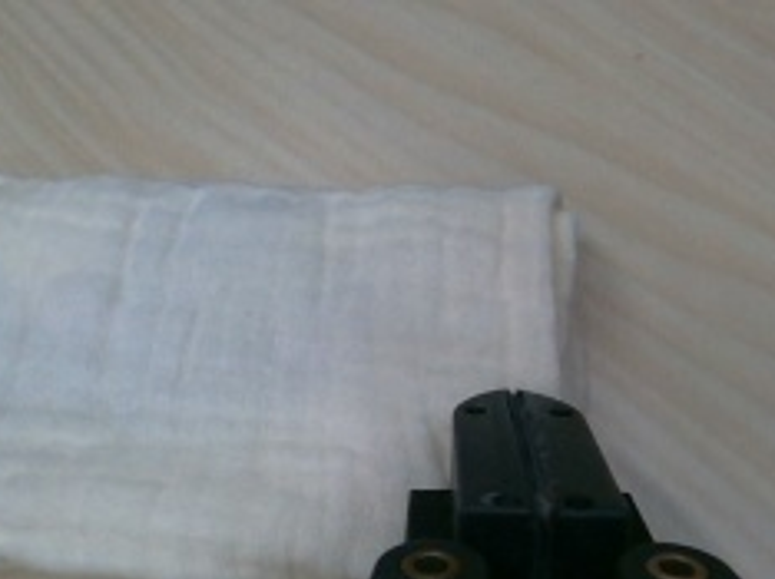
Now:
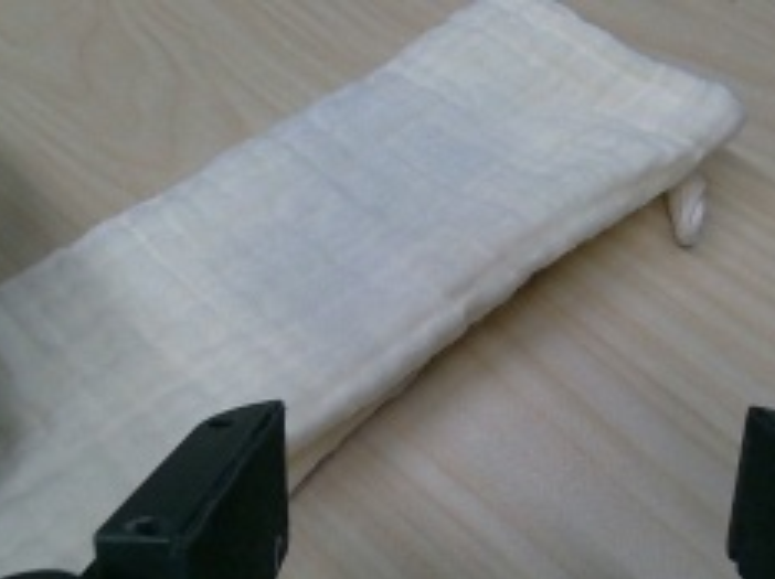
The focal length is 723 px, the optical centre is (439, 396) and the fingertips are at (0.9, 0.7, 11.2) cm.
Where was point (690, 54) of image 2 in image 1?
[573, 135]
